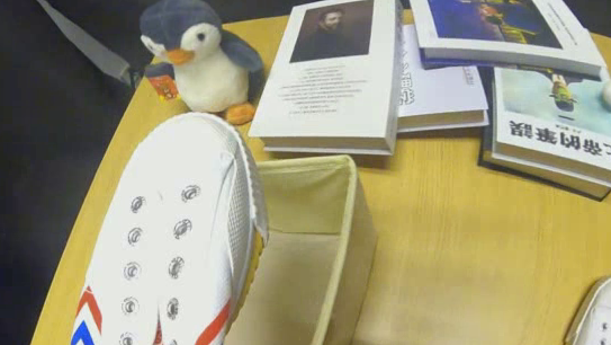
### How far does the light wooden table @ (461,294) lie from the point of view of this shot?
about 13.5 in

### Quick one: the penguin @ (198,55) or the white canvas shoe @ (164,250), which is farther out from the camera?
the penguin

### Need depth of the point at (276,14) from the camera.
about 29.3 in

### How far from the camera would you say the point at (190,195) is?
about 5.6 in

### In this picture, how far from the camera is the point at (296,276)?
about 15.6 in

### Tell which is farther away: the point at (376,291) or the point at (226,159).
the point at (376,291)

